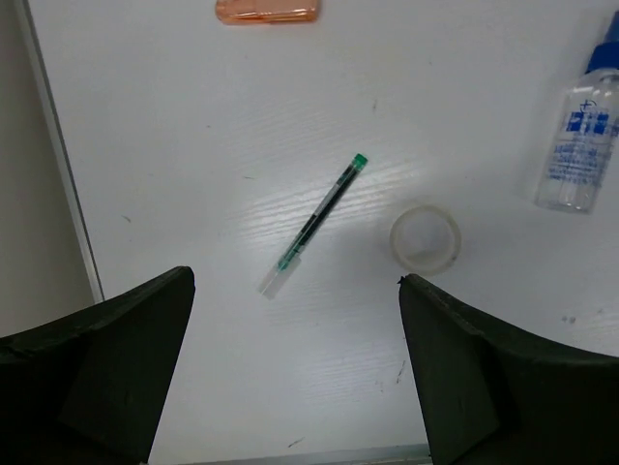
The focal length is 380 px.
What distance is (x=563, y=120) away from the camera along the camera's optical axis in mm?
259

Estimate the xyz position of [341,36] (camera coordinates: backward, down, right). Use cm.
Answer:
(-29.2, -15.4, 2.5)

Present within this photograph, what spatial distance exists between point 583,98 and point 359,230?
174 mm

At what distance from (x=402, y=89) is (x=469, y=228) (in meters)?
0.115

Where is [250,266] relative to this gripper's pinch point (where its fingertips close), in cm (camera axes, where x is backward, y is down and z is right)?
(-17.7, 1.0, -4.5)

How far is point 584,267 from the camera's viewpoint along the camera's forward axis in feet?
0.874

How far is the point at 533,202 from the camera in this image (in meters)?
0.271

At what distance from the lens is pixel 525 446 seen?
6.6cm

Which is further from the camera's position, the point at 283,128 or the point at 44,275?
the point at 44,275

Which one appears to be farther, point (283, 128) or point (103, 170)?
point (103, 170)

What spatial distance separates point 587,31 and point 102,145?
1.302 ft

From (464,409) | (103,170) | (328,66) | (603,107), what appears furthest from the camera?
(103,170)

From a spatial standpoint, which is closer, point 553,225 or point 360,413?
point 553,225

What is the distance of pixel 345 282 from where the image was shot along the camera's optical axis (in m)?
0.308

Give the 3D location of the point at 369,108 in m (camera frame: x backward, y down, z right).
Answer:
(-0.292, -0.098, 0.046)

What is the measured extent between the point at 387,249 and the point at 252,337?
13.9cm

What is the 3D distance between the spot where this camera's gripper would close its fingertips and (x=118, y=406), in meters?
0.074

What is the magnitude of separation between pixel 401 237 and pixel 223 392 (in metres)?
0.211

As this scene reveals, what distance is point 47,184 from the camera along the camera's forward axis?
39.0 centimetres

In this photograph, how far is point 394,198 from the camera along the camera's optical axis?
0.293 meters

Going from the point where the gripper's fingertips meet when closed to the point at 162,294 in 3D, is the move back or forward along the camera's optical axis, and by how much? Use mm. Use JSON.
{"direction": "back", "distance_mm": 28}

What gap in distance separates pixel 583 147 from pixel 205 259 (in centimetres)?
29.5

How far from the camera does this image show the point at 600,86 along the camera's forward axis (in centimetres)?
24.2

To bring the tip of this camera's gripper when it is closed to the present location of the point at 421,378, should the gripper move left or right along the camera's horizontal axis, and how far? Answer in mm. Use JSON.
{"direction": "right", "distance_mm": 41}

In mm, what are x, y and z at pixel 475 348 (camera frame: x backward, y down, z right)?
(-80, 24, 35)

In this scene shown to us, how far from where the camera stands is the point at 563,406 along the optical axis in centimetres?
5.4

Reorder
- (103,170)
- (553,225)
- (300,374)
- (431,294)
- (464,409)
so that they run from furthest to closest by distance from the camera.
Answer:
(103,170) > (300,374) > (553,225) > (431,294) > (464,409)
